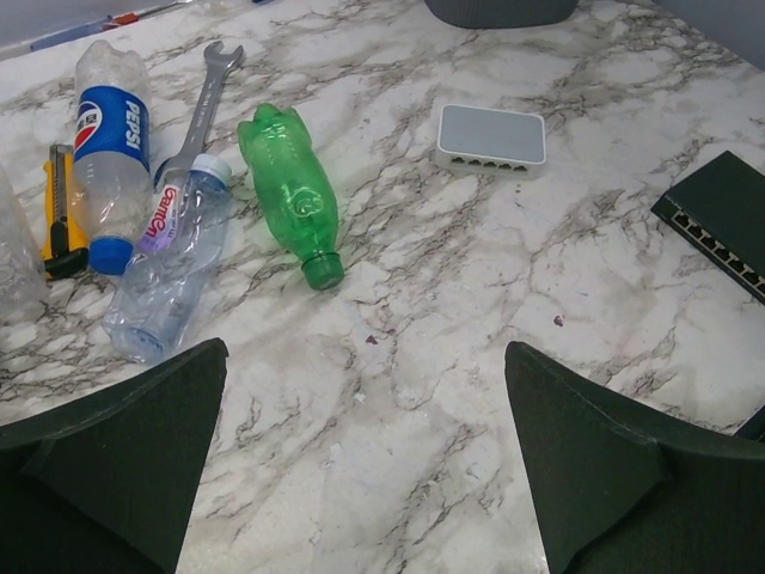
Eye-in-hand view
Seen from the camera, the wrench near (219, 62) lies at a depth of 51.1 centimetres.
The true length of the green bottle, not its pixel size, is 16.4 centimetres.
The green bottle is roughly 5.7 centimetres across.
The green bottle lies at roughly 36.7 centimetres from the camera.
